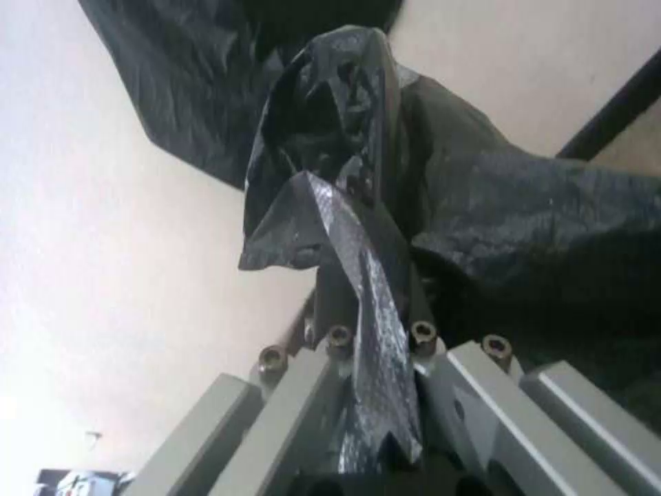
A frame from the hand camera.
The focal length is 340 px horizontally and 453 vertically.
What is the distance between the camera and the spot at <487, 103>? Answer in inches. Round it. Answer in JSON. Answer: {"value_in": 20}
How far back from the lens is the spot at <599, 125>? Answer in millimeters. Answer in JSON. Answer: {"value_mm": 528}
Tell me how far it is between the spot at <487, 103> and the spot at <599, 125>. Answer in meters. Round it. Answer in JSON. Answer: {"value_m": 0.20}
